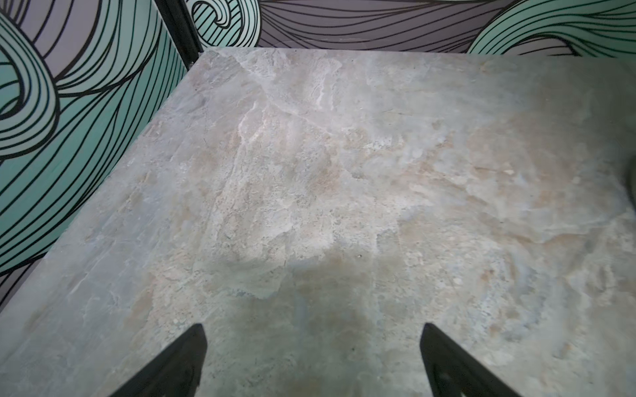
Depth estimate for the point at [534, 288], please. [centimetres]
About 15.3cm.
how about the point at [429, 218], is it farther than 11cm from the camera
yes
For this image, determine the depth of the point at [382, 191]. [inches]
I'd estimate 7.8in.
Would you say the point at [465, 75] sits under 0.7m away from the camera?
yes
